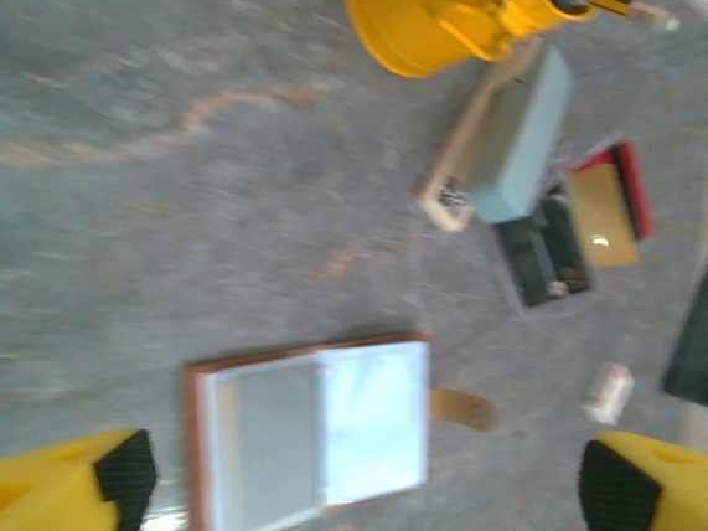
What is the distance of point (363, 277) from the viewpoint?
307 mm

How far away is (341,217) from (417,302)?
8.4 cm

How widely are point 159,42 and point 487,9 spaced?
158mm

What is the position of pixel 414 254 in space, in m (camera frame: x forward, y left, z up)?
(0.331, -0.041, 0.007)

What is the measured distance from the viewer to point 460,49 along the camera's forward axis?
10.61 inches

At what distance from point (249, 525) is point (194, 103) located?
22.1cm

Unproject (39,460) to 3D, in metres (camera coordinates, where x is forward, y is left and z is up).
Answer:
(0.077, 0.050, -0.031)

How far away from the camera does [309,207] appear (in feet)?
0.927

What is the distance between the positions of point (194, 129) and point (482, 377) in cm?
27.4

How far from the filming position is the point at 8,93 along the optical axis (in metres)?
0.200

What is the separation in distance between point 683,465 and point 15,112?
24.7 centimetres

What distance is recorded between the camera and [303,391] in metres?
0.275

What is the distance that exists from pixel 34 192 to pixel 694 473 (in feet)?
0.779

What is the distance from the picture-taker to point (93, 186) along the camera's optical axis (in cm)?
21.9

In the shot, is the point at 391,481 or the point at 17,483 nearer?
the point at 17,483

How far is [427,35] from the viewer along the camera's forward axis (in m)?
0.270

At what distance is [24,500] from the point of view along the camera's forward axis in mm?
65

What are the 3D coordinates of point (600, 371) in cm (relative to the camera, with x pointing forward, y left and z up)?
(48.4, -24.9, -10.7)

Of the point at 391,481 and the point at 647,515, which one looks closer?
the point at 647,515

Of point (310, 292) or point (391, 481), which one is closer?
point (310, 292)

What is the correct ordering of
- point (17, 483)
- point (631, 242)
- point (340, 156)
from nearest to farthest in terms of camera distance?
point (17, 483) < point (340, 156) < point (631, 242)

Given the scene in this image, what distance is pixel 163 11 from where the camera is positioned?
0.762 ft

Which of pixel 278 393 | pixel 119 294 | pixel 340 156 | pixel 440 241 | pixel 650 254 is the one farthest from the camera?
pixel 650 254
